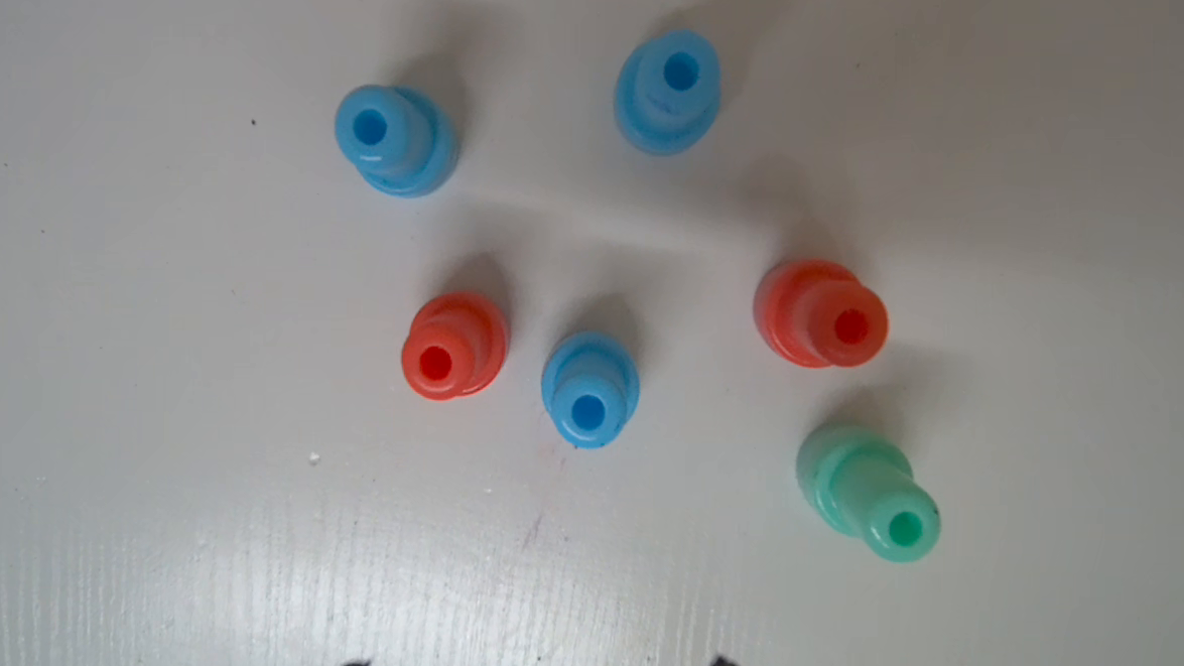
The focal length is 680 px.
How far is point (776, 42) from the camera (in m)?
0.178
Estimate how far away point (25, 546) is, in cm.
20.2
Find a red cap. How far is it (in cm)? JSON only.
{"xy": [816, 310], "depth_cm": 15.6}
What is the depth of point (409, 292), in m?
0.189
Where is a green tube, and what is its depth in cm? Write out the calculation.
Location: (857, 475)
Edges: (817, 431), (922, 556)
Apparent span = √((922 − 817)² + (556 − 431)²) = 163 px
True span ≈ 3.9 cm
Distance from the camera = focal length × true span / apparent span = 680 × 3.9 / 163 = 16.3 cm
